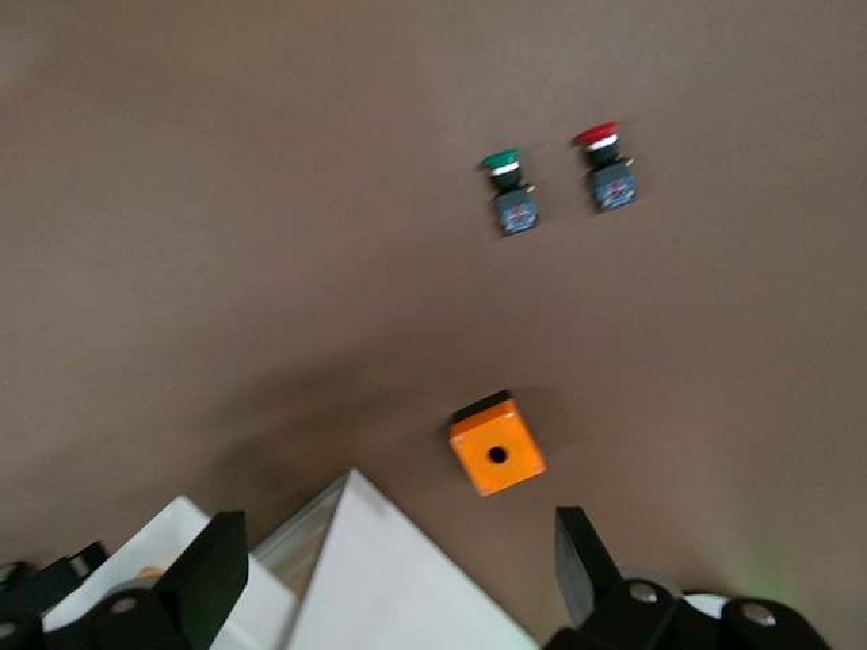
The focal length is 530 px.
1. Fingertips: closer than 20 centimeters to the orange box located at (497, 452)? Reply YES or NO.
NO
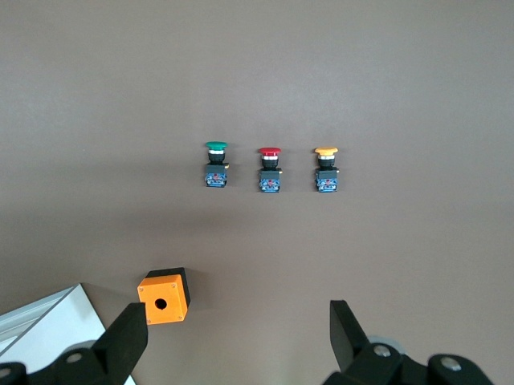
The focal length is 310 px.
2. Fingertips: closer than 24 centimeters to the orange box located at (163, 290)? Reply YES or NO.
NO
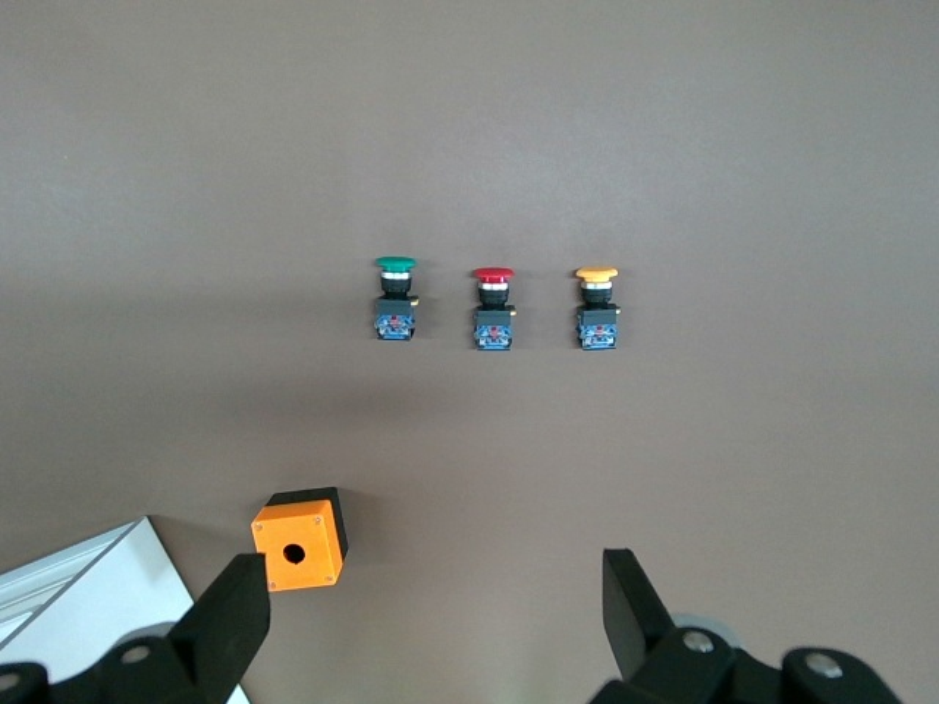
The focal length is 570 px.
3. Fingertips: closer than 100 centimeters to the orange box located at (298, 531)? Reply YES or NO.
YES
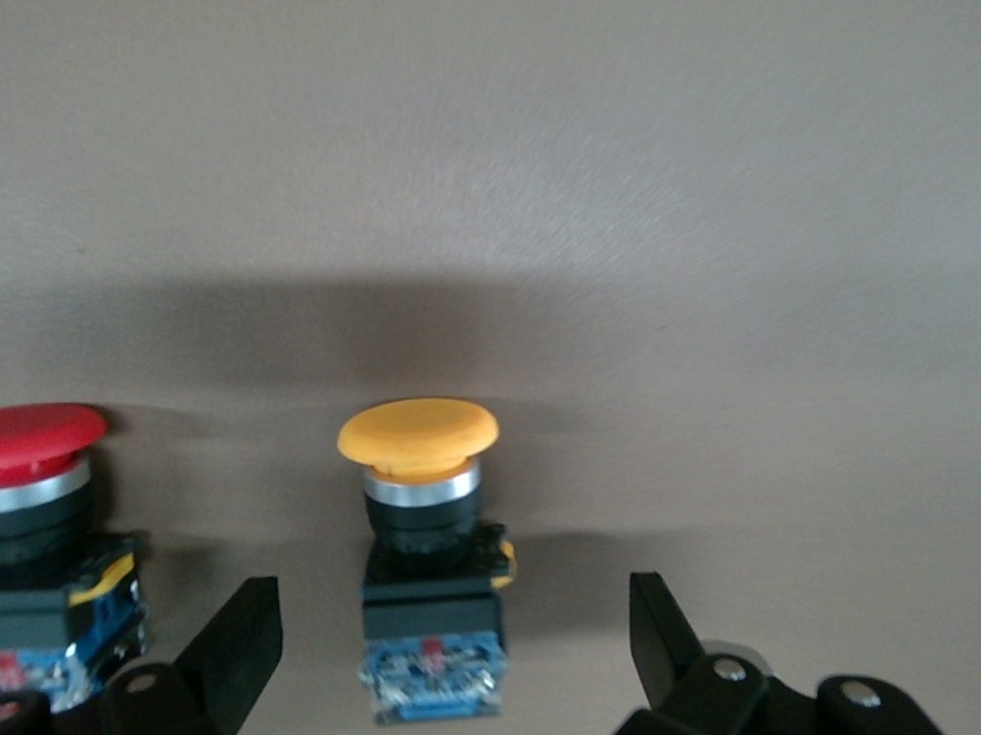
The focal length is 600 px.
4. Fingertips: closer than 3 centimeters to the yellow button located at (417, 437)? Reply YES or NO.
NO
